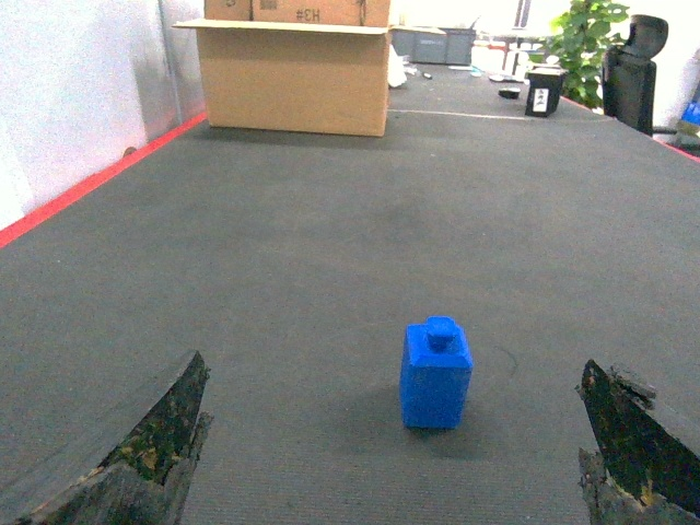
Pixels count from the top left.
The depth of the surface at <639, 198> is 33.0 inches.
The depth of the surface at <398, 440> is 13.6 inches.
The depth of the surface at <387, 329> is 18.2 inches.
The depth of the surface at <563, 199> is 32.1 inches.
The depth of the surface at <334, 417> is 14.3 inches.
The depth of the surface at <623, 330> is 18.7 inches.
